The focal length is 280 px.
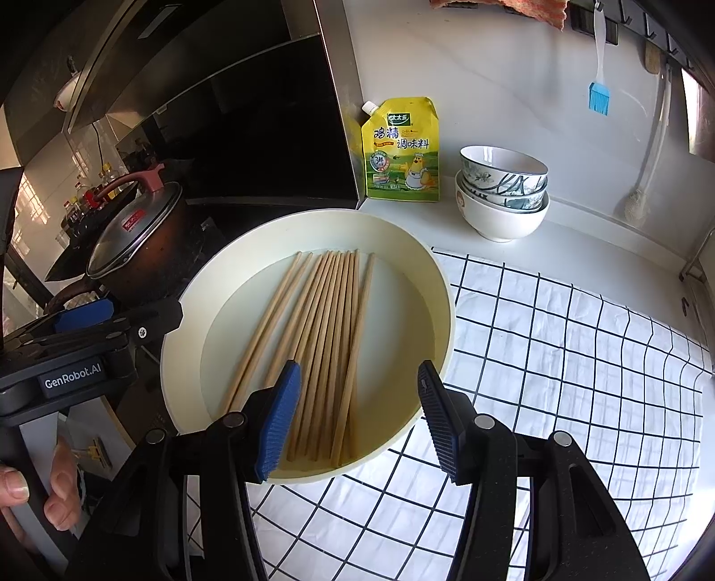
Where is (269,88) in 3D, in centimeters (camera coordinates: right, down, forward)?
(-13.5, -32.6, 30.2)

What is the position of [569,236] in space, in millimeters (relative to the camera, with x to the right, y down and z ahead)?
(339, -111, 339)

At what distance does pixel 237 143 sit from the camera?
0.41m

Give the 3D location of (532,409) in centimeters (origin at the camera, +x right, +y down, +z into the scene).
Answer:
(16.8, 10.1, 21.5)

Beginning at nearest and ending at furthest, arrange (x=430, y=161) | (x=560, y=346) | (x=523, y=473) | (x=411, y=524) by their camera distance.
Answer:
(x=523, y=473) < (x=411, y=524) < (x=560, y=346) < (x=430, y=161)

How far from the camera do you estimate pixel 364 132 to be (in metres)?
0.38

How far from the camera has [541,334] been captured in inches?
10.11

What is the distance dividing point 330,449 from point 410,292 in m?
0.18

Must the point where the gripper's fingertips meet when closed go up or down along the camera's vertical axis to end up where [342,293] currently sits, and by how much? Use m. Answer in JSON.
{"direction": "up", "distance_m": 0.048}

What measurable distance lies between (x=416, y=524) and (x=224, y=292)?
1.096 ft

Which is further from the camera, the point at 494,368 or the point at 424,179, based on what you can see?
the point at 424,179

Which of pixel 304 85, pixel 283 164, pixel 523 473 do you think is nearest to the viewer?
pixel 523 473

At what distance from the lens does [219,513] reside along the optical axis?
0.130ft

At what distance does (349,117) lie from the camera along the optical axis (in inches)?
13.18

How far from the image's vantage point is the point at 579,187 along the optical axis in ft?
0.98

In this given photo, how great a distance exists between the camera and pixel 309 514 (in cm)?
19.3

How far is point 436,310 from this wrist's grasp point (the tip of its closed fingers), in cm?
14.4

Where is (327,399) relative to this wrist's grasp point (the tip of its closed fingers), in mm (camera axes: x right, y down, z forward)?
(-29, 48, 106)

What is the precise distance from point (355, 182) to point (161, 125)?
1.725 ft

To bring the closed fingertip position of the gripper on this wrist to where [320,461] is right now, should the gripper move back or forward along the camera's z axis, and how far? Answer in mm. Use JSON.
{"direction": "forward", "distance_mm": 72}

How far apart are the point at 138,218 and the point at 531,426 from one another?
1.627 feet

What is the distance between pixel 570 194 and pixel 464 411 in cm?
44.1

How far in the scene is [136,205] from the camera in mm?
269

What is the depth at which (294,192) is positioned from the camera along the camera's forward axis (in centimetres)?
47.3

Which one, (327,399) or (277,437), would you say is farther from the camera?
(327,399)

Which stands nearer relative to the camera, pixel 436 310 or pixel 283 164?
pixel 436 310

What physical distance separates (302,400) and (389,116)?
16.18 inches
